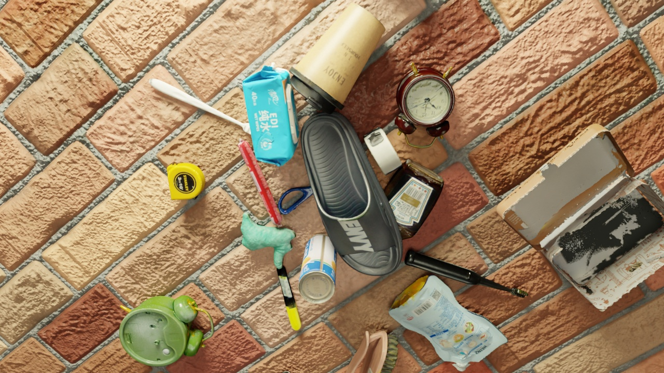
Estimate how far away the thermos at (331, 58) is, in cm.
66.2
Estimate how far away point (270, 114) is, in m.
0.654
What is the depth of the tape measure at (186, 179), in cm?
75.6
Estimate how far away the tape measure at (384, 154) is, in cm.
70.8
